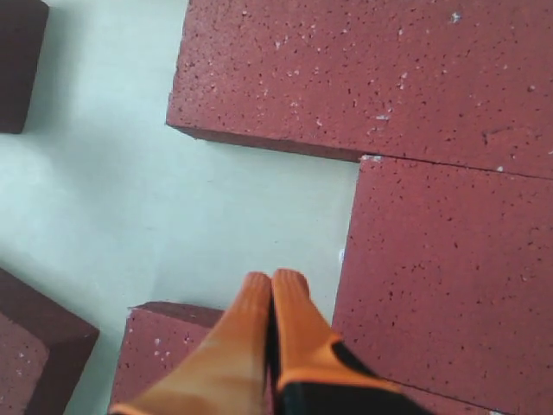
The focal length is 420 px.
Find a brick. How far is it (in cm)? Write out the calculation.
Position in the image: (444, 309)
Endpoints: (439, 393), (469, 169)
Apparent size = sqrt((469 - 439)^2 + (393 - 169)^2) = 226 px
Real size: about 11.8 cm
Depth = focal length * real size / apparent size = 420 * 11.8 / 226 = 21.9 cm
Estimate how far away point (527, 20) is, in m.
0.227
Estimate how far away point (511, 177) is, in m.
0.222
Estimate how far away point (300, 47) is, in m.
0.258
